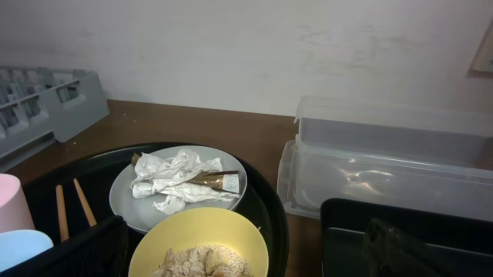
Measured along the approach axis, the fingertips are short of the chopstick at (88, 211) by 18.3cm.
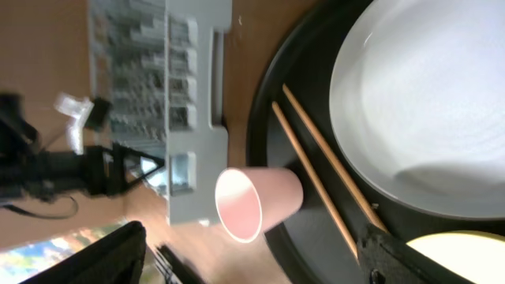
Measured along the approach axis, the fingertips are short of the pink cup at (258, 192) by 13.9cm.
